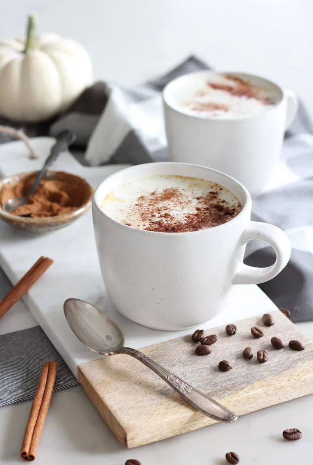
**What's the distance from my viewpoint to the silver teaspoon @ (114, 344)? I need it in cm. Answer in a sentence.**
Seen from the camera, the silver teaspoon @ (114, 344) lies at a depth of 54.1 centimetres.

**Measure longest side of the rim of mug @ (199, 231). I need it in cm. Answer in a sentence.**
The longest visible dimension of the rim of mug @ (199, 231) is 9.8 centimetres.

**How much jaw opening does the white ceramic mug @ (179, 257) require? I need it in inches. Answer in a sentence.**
The true width of the white ceramic mug @ (179, 257) is 3.9 inches.

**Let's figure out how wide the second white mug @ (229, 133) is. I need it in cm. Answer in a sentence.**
Edge to edge, the second white mug @ (229, 133) spans 9.3 centimetres.

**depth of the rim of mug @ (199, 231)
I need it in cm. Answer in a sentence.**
Along the camera's viewing axis, the rim of mug @ (199, 231) is 51.6 centimetres out.

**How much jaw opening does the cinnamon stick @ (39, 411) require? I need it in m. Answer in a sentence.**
Edge to edge, the cinnamon stick @ (39, 411) spans 0.010 metres.

